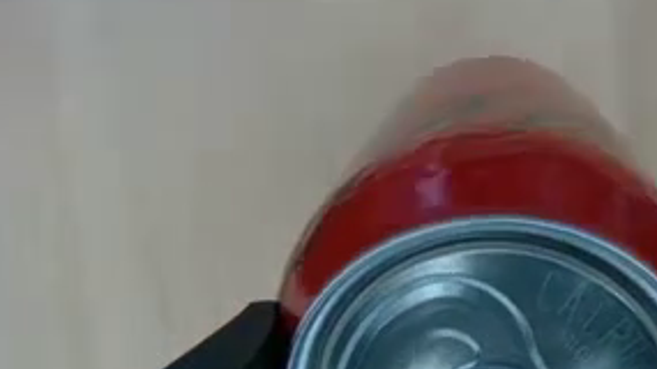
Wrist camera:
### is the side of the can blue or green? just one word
red

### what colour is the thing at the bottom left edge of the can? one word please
black

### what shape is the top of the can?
round, like a circle

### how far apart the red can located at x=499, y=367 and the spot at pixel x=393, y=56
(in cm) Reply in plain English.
The distance separating the red can located at x=499, y=367 and the spot at pixel x=393, y=56 is roughly 16.8 cm.

